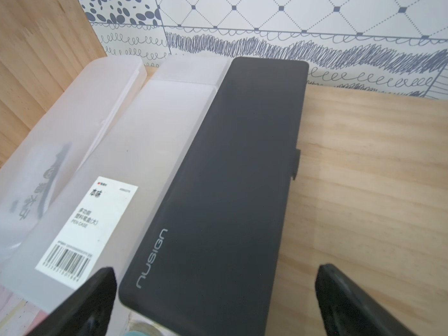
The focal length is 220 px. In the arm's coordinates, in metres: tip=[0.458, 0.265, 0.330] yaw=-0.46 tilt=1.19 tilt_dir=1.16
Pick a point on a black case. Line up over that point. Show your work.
Black case: at (224, 183)
Going straight down, the gripper lands at: (215, 279)
Error right in the picture ~ 0.006 m
Error up in the picture ~ 0.046 m
Picture right, in the arm's axes = (cos(yaw), sin(yaw)) = (cos(-0.46), sin(-0.46)) = (0.896, -0.444)
Picture up, in the arm's axes = (-sin(yaw), cos(yaw)) = (0.444, 0.896)
Move = error right * picture right + error up * picture up = 0.006 * (0.896, -0.444) + 0.046 * (0.444, 0.896) = (0.026, 0.039) m
Goal = tip + move = (0.458, 0.265) + (0.026, 0.039) = (0.484, 0.304) m
Distance to move = sqrt(0.026**2 + 0.039**2) = 0.047 m
Lined up before the move (within 0.02 m)? 0.047 >= 0.02, so no
